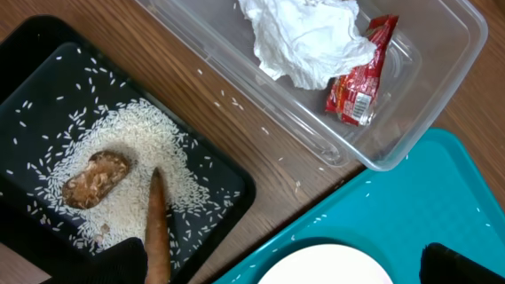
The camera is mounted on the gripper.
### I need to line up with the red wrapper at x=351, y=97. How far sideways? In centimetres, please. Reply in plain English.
The sideways correction needed to align the end effector with the red wrapper at x=351, y=97 is 7.7 cm right.

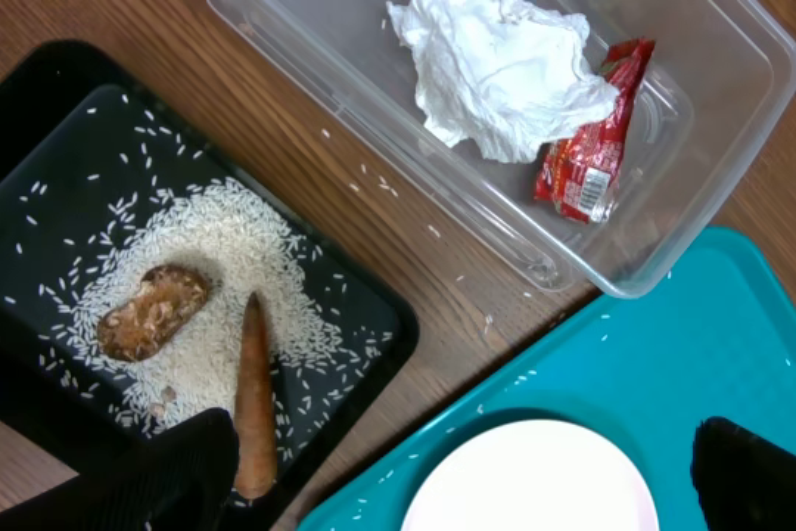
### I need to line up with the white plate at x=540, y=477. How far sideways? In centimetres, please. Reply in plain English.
The sideways correction needed to align the end effector with the white plate at x=540, y=477 is 5.2 cm right.

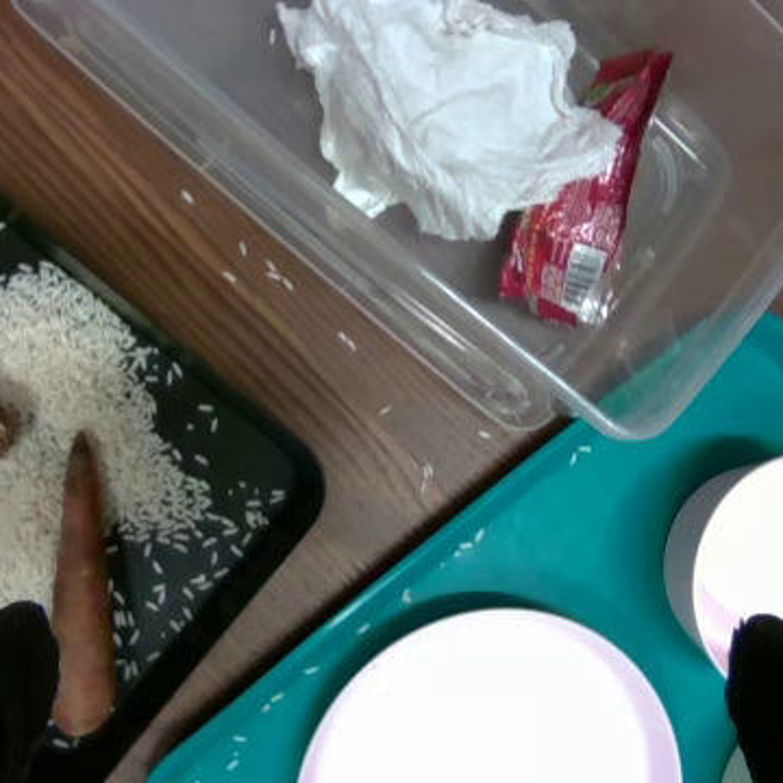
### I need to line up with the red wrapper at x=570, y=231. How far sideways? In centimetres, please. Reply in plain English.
The sideways correction needed to align the end effector with the red wrapper at x=570, y=231 is 8.2 cm right.

